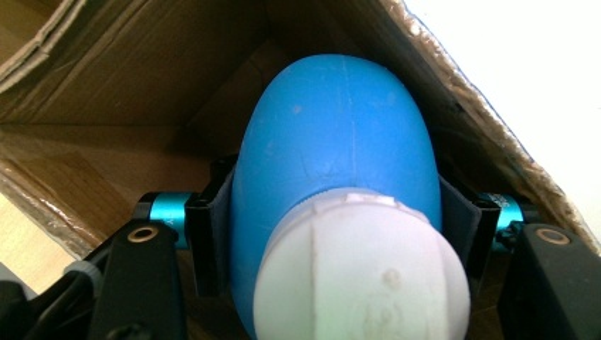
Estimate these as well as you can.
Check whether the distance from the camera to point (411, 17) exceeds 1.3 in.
Yes.
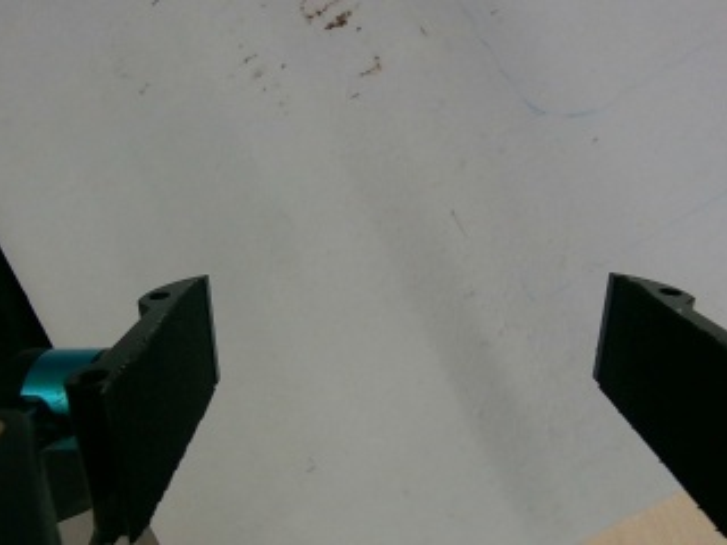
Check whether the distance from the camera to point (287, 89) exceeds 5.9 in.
Yes.
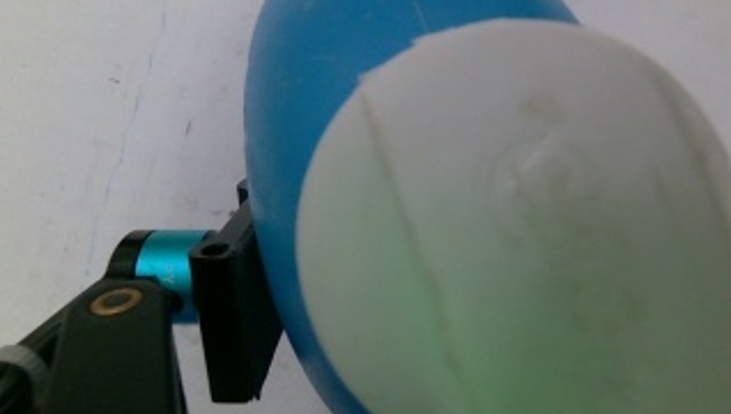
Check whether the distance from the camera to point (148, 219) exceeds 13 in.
No.
